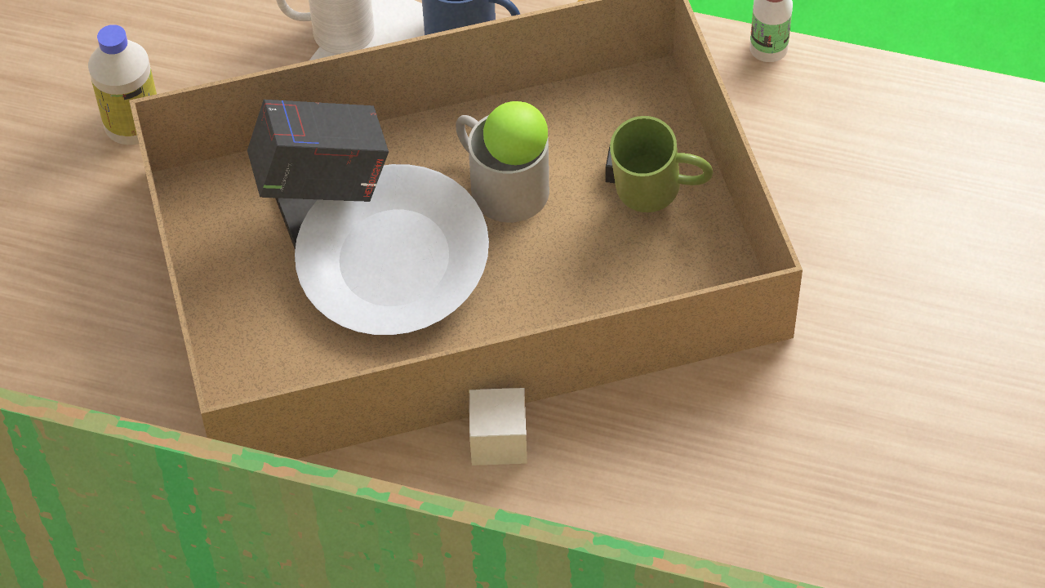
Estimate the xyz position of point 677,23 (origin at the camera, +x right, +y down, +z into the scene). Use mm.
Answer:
(169, -295, 2544)

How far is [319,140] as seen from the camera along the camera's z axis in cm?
236.0

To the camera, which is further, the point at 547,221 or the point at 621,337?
the point at 547,221

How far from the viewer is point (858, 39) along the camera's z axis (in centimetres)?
366.6

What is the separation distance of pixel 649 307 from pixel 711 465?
0.17m

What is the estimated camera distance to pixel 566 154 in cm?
252.3

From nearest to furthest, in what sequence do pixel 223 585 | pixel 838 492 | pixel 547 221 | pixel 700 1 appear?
pixel 223 585
pixel 838 492
pixel 547 221
pixel 700 1

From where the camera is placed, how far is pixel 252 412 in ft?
7.30

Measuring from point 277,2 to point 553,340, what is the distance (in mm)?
578

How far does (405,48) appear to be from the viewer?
247.1 centimetres

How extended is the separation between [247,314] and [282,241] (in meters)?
0.10

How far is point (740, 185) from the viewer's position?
2.43m

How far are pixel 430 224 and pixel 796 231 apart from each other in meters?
0.39

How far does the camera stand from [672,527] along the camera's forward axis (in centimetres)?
226.0

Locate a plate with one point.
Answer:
(393, 252)

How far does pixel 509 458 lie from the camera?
2295 millimetres

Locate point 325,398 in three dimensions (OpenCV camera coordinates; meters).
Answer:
(-0.189, 0.100, 2.240)

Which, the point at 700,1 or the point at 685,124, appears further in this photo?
the point at 700,1
